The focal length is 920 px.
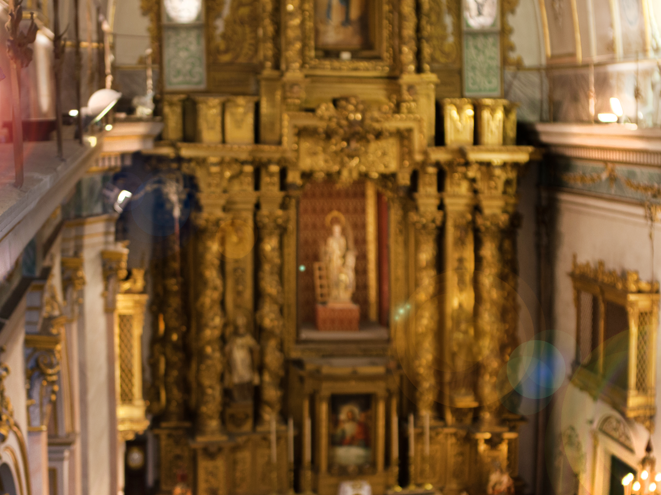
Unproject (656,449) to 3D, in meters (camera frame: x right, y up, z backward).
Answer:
(4.02, -2.50, -11.42)

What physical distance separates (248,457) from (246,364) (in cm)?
139

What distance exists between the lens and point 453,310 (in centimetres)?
1369

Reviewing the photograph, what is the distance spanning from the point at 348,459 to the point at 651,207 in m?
5.60

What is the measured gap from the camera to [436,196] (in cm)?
1376

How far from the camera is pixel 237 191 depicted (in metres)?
13.2

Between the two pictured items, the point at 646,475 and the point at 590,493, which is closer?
the point at 646,475

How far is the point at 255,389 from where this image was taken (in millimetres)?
13693

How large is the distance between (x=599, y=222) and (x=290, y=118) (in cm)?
455

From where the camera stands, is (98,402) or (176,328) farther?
(176,328)

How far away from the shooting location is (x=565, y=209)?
45.8ft

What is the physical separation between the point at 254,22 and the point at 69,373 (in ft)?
21.4

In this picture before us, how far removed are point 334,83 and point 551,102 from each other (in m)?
3.37

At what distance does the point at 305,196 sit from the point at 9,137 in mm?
8842

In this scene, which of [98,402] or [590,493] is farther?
[590,493]

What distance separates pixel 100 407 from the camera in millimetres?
10725

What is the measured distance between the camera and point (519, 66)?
14.3m

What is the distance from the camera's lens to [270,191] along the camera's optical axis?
526 inches

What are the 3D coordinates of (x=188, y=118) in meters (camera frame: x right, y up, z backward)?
(-2.05, 1.86, -13.25)

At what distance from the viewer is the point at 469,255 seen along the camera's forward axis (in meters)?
13.9

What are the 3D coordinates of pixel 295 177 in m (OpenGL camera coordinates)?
(-0.50, 1.03, -13.46)
